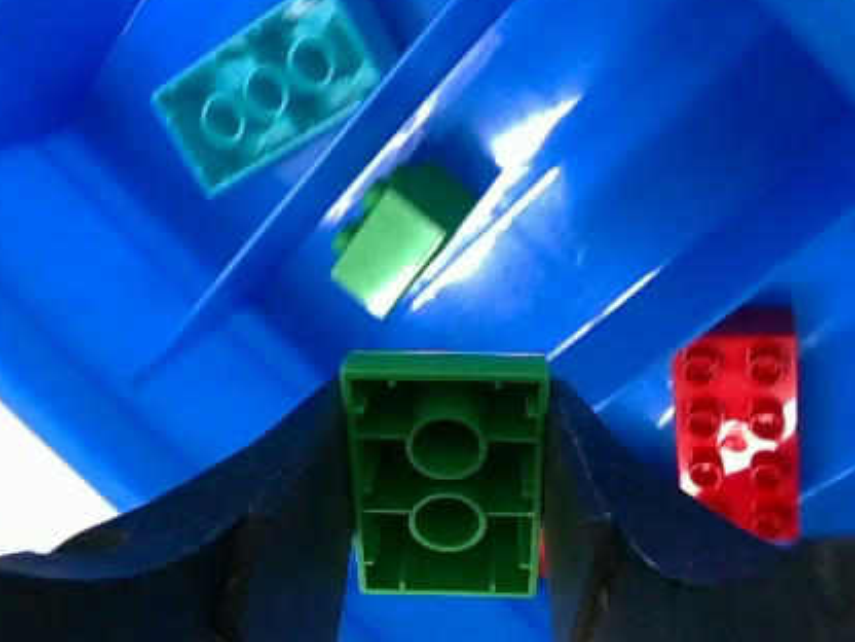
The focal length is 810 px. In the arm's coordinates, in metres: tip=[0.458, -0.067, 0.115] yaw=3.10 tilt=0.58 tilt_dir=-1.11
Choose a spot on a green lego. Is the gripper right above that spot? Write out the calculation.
Green lego: at (447, 426)
Where the gripper would land: (448, 396)
Offset right in the image ≈ 0.003 m
Offset up in the image ≈ -0.001 m
Image right, in the arm's axes = (cos(yaw), sin(yaw)) = (cos(3.10), sin(3.10)) = (-0.999, 0.042)
Image up, in the arm's axes = (-sin(yaw), cos(yaw)) = (-0.042, -0.999)
Move = offset right × image right + offset up × image up = 0.003 × (-0.999, 0.042) + (-0.001) × (-0.042, -0.999) = (-0.003, 0.001) m
New position = tip + move = (0.458, -0.067) + (-0.003, 0.001) = (0.455, -0.066) m
Length of the move = √((-0.003)² + 0.001²) = 0.003 m
Lined up (within 0.02 m)? 0.003 < 0.02, so yes
